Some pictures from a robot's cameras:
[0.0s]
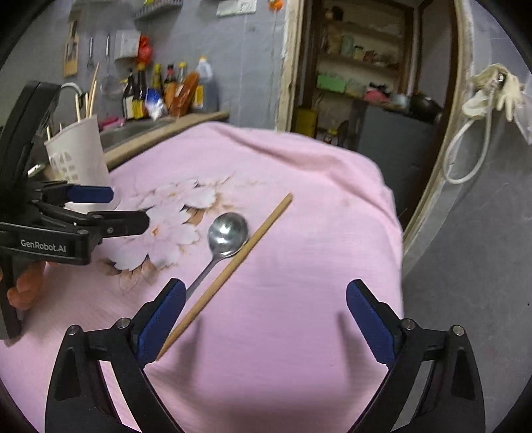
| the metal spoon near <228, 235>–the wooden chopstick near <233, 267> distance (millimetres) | 32 |
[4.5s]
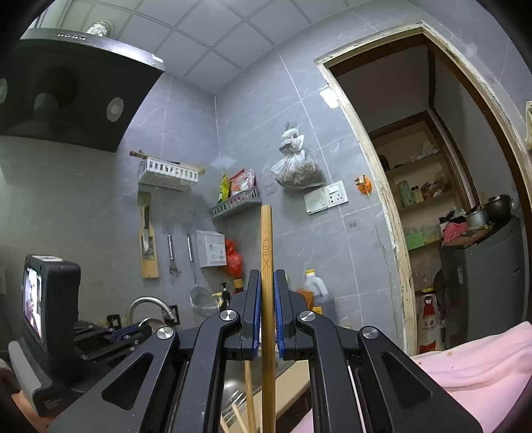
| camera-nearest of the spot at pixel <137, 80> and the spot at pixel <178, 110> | spot at pixel <137, 80> |
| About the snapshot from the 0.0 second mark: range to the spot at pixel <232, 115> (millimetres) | 783 |
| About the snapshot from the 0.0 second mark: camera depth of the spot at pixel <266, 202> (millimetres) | 257 |
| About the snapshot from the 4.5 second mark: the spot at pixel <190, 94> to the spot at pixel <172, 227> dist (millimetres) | 939 |
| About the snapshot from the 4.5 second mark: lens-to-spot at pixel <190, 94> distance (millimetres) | 1117 |
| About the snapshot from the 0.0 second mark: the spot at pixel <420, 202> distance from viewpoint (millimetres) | 740 |
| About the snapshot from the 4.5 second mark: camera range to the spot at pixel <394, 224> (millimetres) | 613 |
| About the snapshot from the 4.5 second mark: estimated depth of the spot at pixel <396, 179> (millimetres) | 1679 |
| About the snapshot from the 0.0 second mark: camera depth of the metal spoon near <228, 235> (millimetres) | 191 |
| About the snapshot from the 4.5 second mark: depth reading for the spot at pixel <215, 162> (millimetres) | 1142 |
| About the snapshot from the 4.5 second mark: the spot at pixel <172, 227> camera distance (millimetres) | 812 |
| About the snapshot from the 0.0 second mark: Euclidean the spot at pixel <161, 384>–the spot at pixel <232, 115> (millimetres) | 895 |
